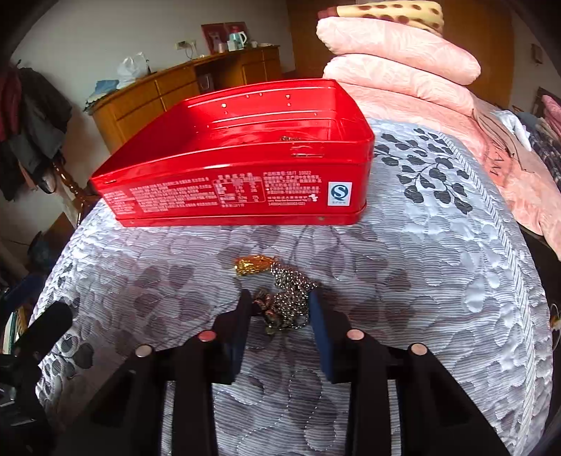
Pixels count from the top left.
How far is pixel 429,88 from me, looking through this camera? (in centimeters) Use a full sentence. Pixel 429,88 is at a depth of 53 centimeters.
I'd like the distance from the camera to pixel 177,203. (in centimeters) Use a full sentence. Pixel 177,203 has a depth from the camera of 16 centimeters.
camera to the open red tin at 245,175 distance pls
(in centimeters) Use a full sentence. The camera sees the open red tin at 245,175 at a depth of 13 centimeters.
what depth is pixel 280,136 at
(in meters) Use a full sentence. The camera is separated from pixel 280,136 by 0.28 meters.
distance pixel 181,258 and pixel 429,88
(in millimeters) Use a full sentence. Pixel 181,258 and pixel 429,88 are 915 millimeters apart.
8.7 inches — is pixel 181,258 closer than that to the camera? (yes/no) yes
